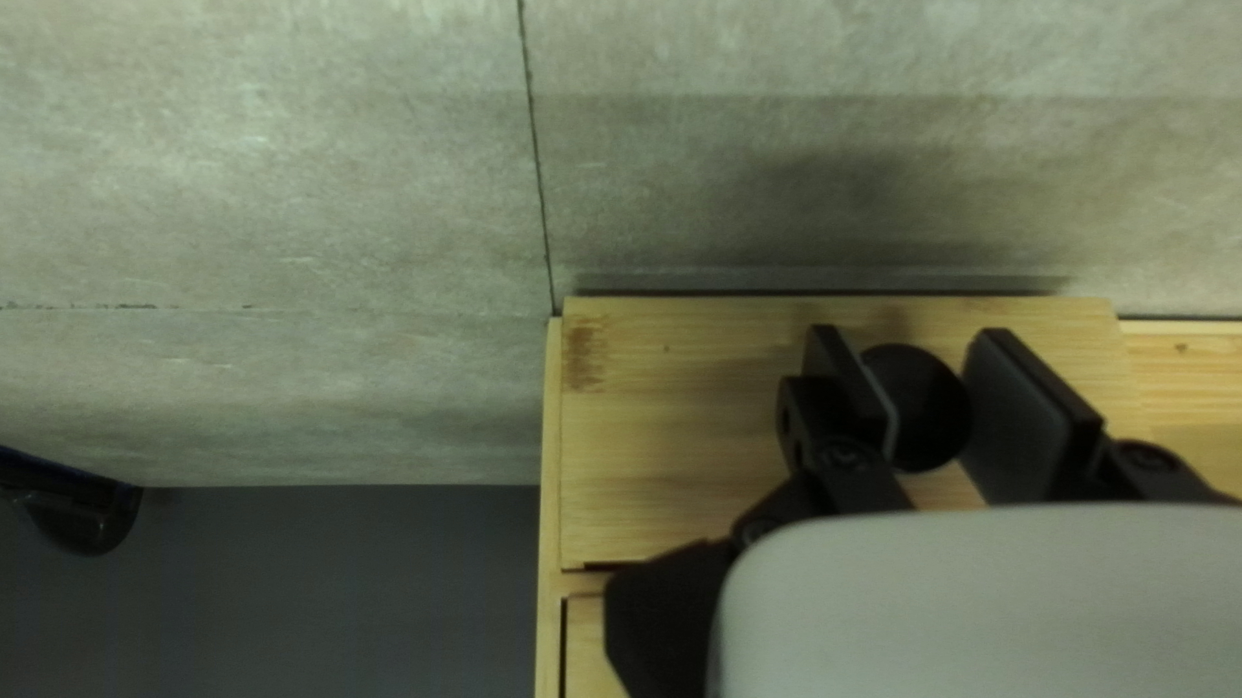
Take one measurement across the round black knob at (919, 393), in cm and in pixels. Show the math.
Physical size ~ 2.9 cm
Edge pixels: (905, 344), (940, 465)
Size in pixels = sqrt((940 - 905)**2 + (465 - 344)**2) = 126 px
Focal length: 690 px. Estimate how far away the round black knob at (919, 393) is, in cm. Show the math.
Depth = focal length * physical size / size in pixels = 690 * 2.9 / 126 = 15.9 cm
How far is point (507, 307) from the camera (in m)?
0.217
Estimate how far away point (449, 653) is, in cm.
49.4
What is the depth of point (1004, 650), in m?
0.066
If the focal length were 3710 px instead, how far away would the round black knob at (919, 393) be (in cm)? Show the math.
Depth = focal length * physical size / size in pixels = 3710 * 2.9 / 126 = 85.4 cm
